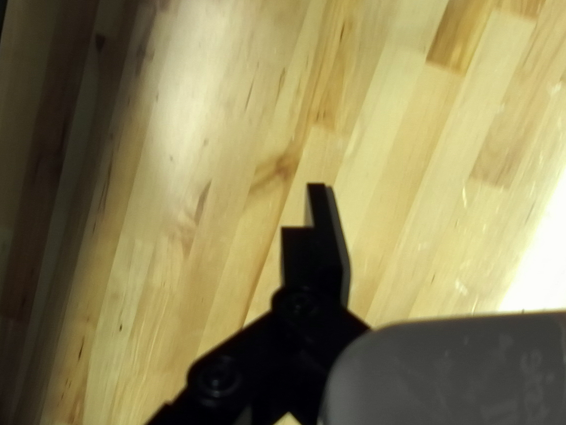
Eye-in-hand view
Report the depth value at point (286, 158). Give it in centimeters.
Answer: 46.3 cm
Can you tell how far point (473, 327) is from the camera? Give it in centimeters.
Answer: 7.8 cm
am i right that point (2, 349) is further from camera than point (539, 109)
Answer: yes
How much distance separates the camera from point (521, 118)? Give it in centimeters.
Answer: 43.4 cm
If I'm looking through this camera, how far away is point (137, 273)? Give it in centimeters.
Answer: 50.7 cm
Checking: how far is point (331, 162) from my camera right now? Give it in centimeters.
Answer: 46.0 cm
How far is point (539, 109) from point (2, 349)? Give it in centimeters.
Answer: 56.7 cm
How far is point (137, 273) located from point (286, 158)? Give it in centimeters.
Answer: 18.6 cm
